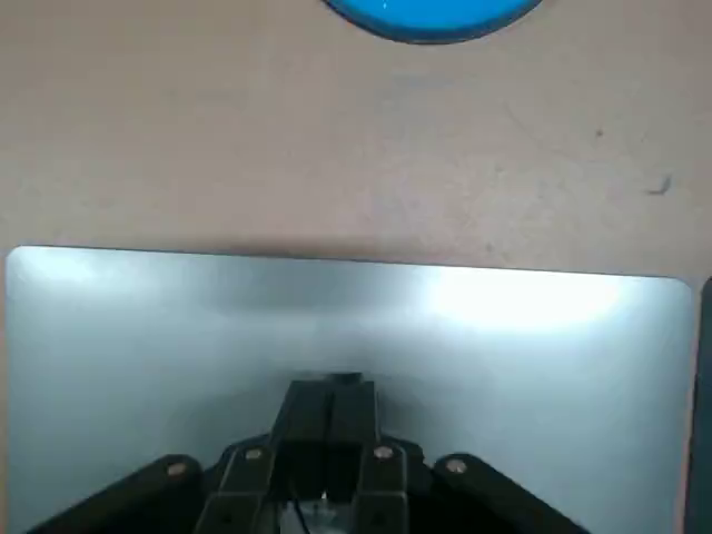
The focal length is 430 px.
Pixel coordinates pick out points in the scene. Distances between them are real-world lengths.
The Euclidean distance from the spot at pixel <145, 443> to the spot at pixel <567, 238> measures 0.219 m.
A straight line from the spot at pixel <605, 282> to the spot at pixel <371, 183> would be 0.113 m long.
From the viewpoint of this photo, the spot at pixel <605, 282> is 0.189 m away.
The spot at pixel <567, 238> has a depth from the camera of 0.194 m.
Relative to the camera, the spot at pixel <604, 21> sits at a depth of 0.188 m.
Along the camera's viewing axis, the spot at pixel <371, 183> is 0.196 m out.
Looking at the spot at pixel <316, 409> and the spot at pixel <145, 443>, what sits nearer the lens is the spot at pixel <316, 409>.
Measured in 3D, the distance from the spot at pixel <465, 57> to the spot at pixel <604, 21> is 0.062 m.
